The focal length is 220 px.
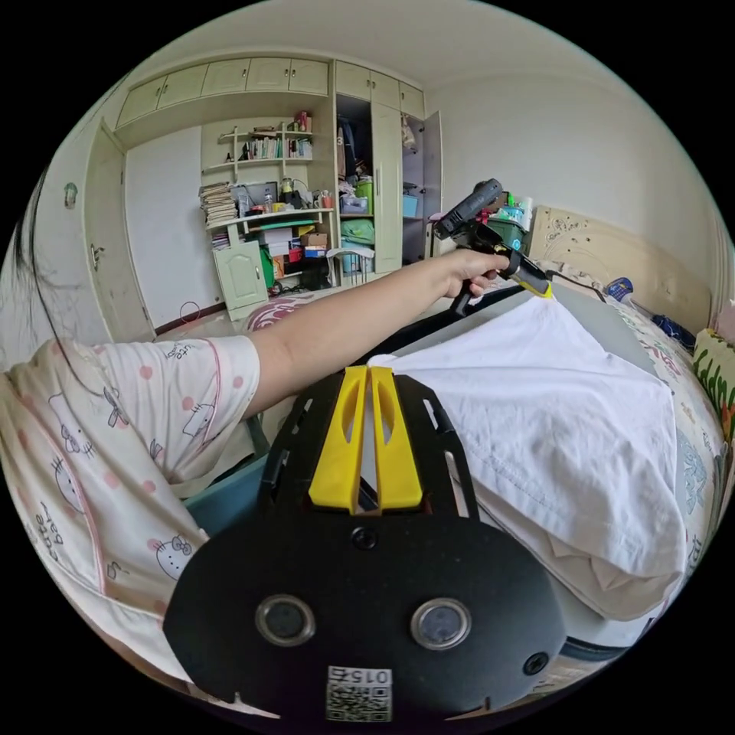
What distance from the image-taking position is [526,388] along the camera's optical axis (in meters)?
0.25

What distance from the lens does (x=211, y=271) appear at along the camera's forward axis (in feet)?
7.69

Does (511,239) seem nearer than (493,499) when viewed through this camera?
No

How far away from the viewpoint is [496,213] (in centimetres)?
190.9

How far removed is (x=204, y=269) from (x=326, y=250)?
172.3 cm

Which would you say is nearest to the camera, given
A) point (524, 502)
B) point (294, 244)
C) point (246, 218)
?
point (524, 502)

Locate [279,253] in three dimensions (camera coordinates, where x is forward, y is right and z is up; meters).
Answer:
(2.540, -1.161, 1.625)

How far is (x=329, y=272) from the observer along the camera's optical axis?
8.254 ft

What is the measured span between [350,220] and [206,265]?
6.842 feet

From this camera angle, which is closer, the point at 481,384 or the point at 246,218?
the point at 481,384

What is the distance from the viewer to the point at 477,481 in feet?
0.55

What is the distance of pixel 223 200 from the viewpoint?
158.1 centimetres

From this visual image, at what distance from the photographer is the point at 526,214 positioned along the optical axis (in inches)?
70.93

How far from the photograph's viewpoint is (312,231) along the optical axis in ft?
8.74

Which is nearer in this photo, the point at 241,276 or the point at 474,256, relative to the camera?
the point at 474,256

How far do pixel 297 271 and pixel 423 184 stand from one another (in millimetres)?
2555

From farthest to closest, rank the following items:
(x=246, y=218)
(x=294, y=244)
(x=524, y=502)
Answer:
(x=294, y=244) > (x=246, y=218) > (x=524, y=502)

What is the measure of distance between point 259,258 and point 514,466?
2776 mm

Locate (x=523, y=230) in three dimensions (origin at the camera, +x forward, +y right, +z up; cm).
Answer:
(186.5, 192.5, 173.9)

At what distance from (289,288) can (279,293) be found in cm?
22.3

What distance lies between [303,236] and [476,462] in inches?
127.80

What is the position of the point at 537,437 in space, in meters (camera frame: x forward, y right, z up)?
(0.189, 0.192, -0.071)

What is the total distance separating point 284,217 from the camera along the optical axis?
2259 mm
